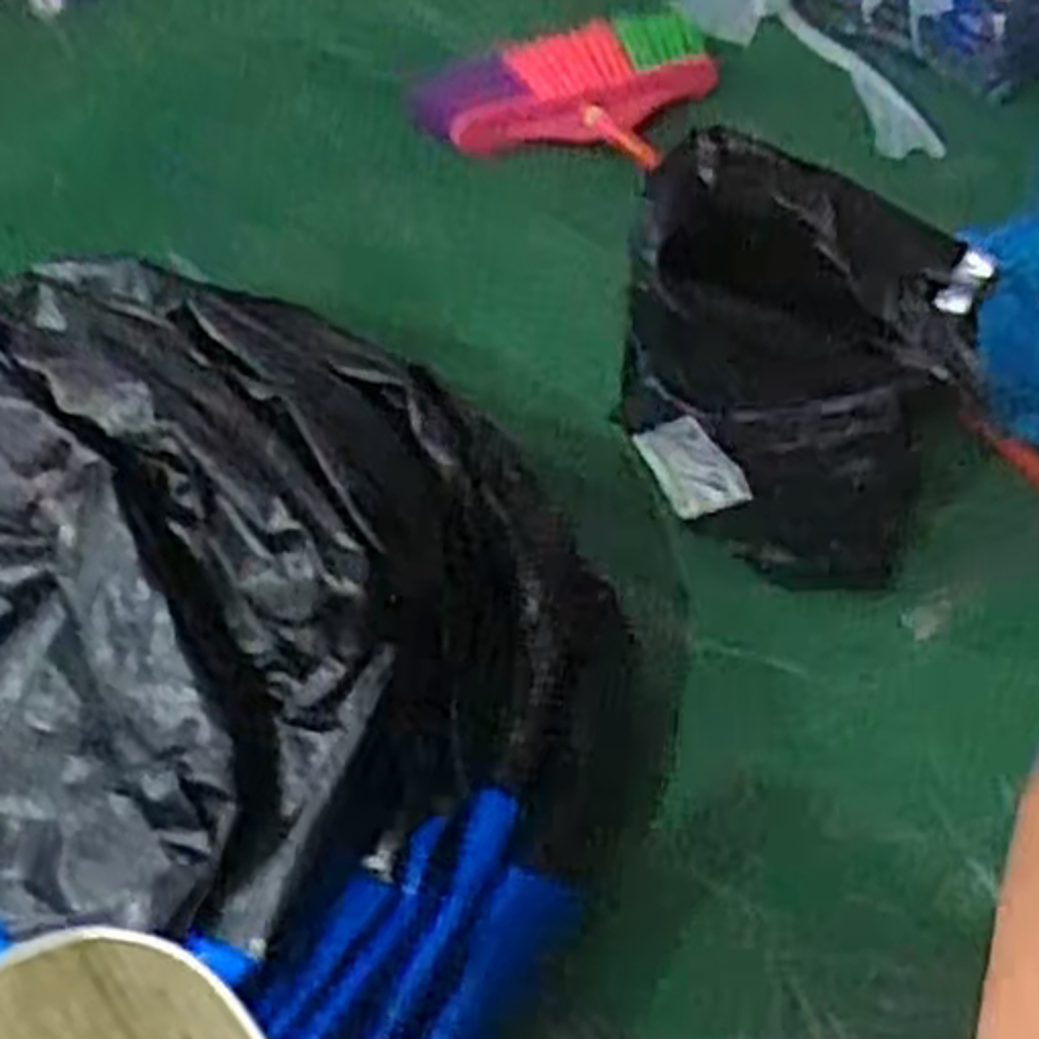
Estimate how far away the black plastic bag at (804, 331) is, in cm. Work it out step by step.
Edge pixels: (798, 156), (798, 589)
Real span ≈ 32.9 cm
Span in pixels = 589 − 156 = 433 px
Focal length ≈ 1420 px
Distance = focal length × real span / span in pixels = 1420 × 32.9 / 433 = 107.9 cm
